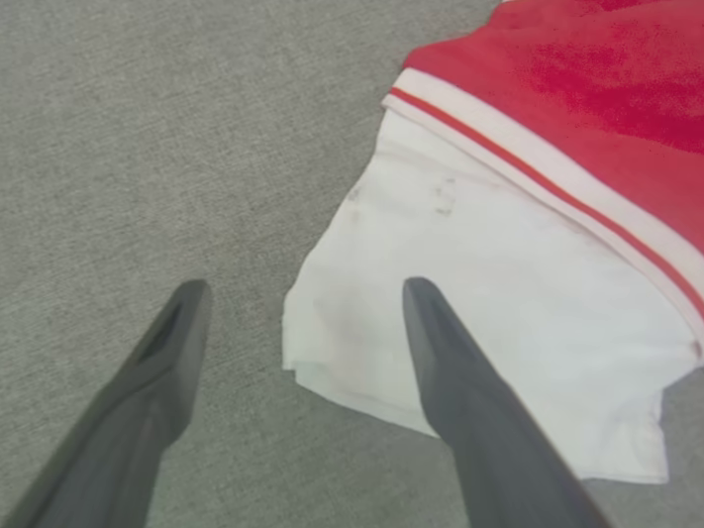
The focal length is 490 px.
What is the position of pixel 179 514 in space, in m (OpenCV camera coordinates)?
(-0.053, 0.077, 0.145)

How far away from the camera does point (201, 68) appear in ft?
0.627

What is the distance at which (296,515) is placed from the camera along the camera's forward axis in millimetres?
149

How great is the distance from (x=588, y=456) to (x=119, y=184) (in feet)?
0.603

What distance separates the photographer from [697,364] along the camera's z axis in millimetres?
162

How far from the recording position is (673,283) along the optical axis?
0.519ft

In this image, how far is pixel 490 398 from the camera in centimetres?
7.5

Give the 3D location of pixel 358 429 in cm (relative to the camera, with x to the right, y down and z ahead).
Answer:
(0.2, 5.4, 15.8)

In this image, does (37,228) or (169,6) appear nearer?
(37,228)

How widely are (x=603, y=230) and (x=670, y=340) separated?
4.1 centimetres

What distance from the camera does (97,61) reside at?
0.621ft

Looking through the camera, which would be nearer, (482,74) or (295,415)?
(295,415)

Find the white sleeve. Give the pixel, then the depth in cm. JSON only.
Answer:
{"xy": [488, 314], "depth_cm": 16.0}

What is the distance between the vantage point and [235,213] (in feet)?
0.569

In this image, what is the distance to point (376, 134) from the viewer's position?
18.8cm

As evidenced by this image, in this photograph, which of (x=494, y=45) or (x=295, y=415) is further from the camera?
(x=494, y=45)

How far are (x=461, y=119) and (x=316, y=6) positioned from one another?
8.5 centimetres

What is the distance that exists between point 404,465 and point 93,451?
11.3cm
